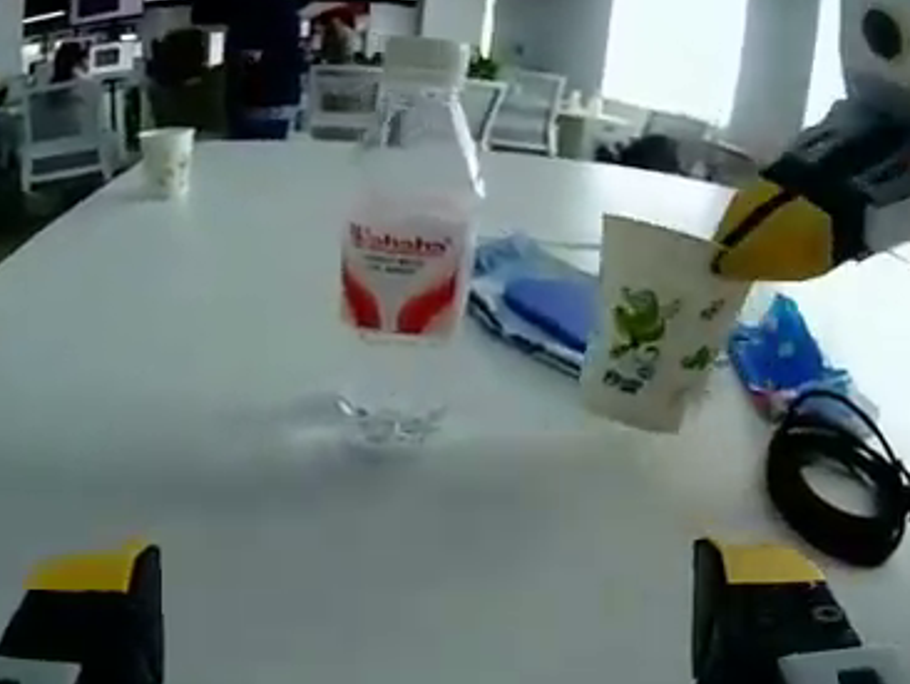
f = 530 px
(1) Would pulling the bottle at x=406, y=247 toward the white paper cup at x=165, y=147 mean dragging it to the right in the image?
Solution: No
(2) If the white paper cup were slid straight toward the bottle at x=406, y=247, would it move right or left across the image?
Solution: Right
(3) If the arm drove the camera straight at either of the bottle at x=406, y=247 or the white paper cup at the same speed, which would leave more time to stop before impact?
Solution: The white paper cup
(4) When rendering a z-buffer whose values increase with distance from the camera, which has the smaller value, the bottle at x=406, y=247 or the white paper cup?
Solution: The bottle
